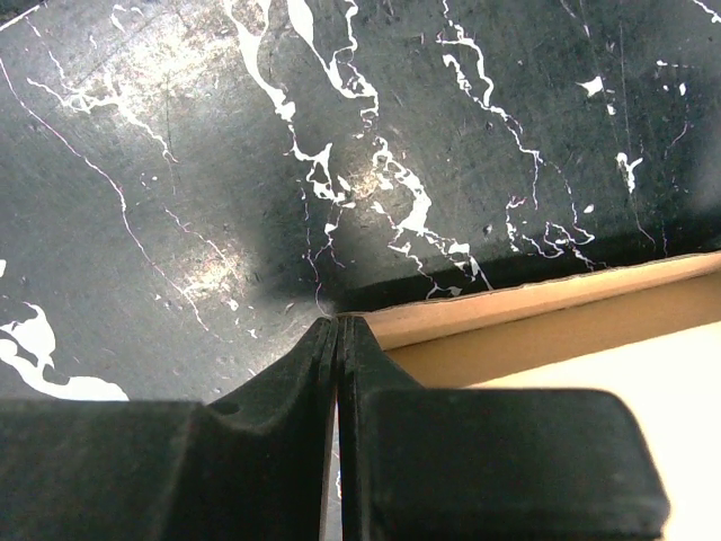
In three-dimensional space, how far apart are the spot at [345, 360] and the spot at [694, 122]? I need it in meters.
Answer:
0.157 meters.
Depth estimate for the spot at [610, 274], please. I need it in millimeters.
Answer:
168 millimeters.
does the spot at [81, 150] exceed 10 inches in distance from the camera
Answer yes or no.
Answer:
No.
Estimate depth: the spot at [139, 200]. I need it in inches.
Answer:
5.6 inches.
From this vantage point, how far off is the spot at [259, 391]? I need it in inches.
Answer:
3.2 inches.
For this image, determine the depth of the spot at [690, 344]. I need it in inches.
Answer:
6.7 inches.
